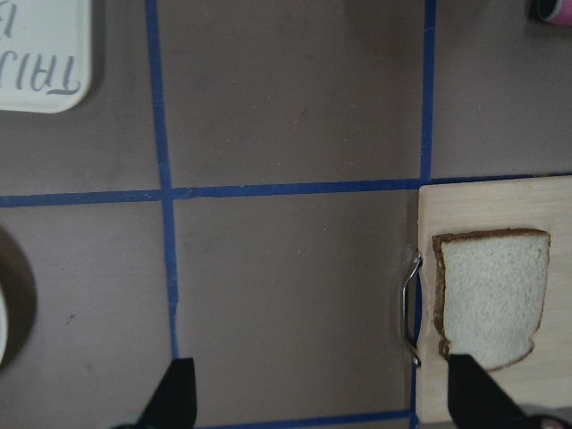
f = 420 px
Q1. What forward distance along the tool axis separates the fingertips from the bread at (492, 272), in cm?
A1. About 21.9 centimetres.

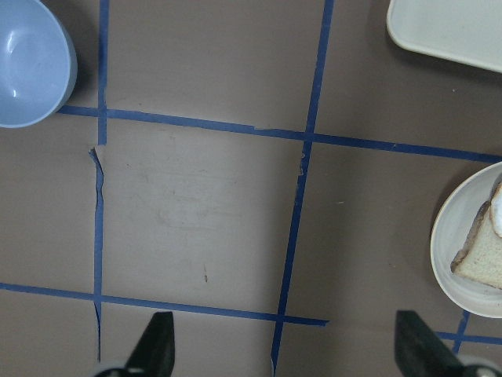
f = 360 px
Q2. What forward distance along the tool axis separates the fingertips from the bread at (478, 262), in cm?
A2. About 27.4 centimetres.

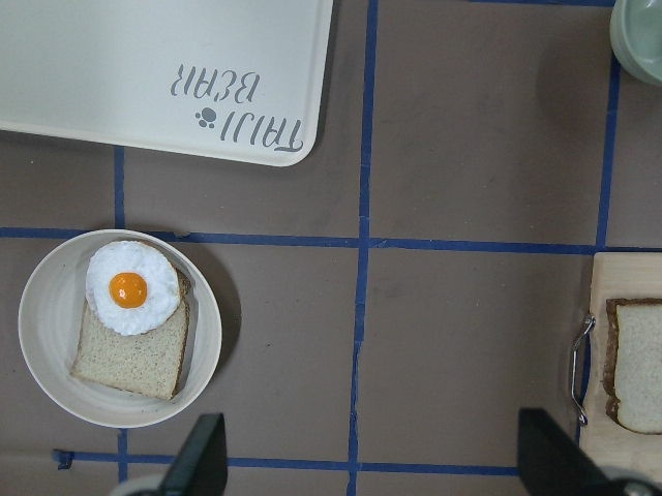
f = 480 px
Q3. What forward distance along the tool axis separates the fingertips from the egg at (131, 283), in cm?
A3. About 29.9 centimetres.

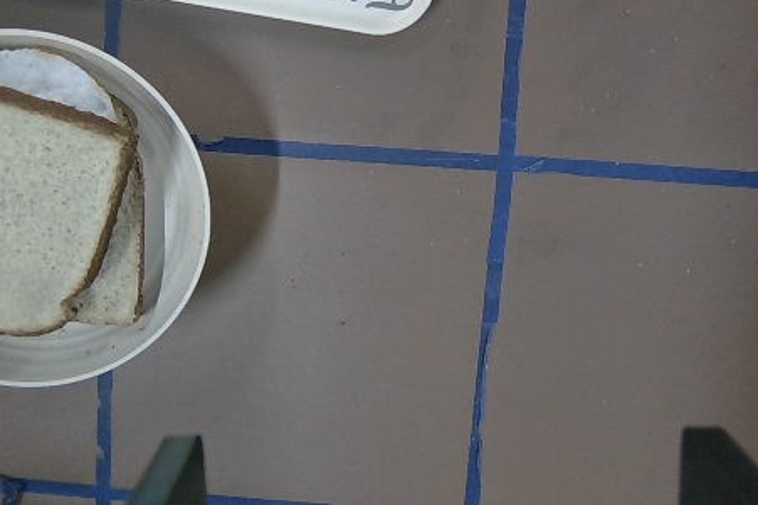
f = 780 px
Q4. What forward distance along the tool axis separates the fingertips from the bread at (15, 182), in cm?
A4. About 26.0 centimetres.

